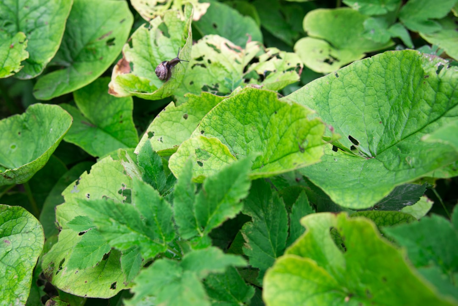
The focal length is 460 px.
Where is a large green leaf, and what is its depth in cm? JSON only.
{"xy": [252, 135], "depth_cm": 42.6}
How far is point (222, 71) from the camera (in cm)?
56.2
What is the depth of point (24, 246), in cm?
45.0
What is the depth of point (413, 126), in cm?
42.2
